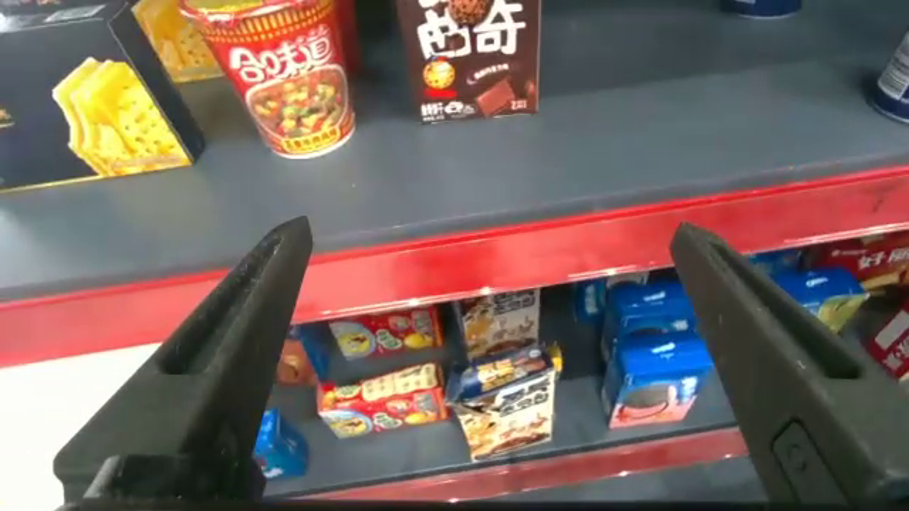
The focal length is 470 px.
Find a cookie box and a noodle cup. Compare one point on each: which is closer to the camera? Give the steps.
Cookie box: at (469, 57), depth ~ 31.2 cm
Noodle cup: at (289, 75), depth ~ 28.1 cm
Comparison: 28.1 < 31.2
Closer to the camera: noodle cup
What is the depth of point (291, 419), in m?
0.617
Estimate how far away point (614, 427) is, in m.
0.595
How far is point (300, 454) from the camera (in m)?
0.578
